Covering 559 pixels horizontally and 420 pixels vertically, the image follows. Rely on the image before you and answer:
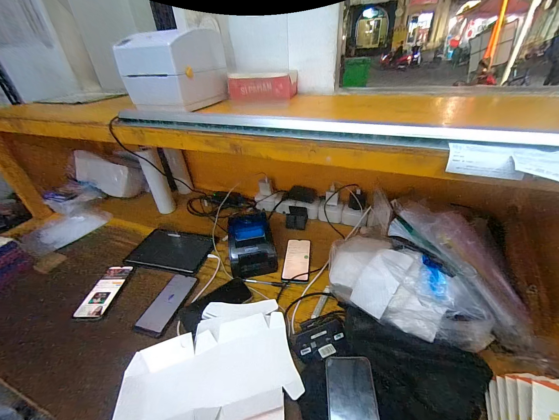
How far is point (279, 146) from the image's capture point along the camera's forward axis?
41.7 centimetres

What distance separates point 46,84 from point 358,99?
1.336 metres

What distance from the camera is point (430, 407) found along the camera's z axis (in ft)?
1.272

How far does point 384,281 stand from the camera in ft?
1.550

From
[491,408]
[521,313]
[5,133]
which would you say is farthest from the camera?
[5,133]

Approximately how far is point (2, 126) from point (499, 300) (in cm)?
147.6

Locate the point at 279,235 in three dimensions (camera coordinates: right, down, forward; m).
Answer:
(0.001, 0.083, 0.812)

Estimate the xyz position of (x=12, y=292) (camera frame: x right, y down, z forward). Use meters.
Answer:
(-0.740, 0.228, 0.682)

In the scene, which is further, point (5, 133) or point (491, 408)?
point (5, 133)

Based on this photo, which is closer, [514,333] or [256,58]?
[514,333]

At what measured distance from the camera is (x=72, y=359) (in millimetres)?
586

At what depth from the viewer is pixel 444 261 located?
0.497m

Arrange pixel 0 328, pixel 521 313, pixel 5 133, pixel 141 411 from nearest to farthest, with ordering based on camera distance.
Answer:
pixel 141 411 < pixel 521 313 < pixel 0 328 < pixel 5 133

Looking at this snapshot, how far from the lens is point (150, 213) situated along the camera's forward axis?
3.110 feet

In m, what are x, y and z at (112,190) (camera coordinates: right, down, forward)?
(-0.701, -0.080, 1.033)

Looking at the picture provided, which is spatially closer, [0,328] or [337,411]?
[337,411]

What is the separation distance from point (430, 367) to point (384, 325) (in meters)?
0.089

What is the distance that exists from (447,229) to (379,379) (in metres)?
0.317

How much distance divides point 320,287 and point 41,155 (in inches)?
43.77

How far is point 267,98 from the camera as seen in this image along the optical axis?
0.675 meters

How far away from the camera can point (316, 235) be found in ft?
2.625

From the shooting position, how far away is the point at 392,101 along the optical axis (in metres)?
0.542

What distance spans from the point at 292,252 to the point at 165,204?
54.4 centimetres
